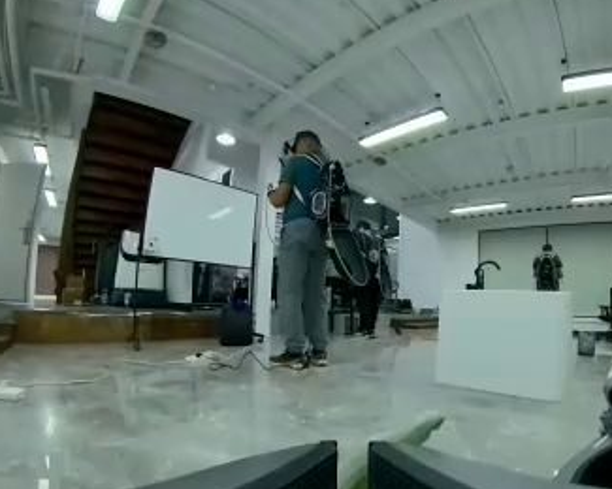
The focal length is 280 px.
From where the picture was taken, the spot at x=349, y=446 is about 2.3 ft away.
The camera sees the spot at x=130, y=177 at a depth of 12.6 ft.
Measured from the camera, the spot at x=145, y=294 is 11.1 ft away.
From the viewpoint of this photo, the spot at x=413, y=251 is 20.6 ft away.
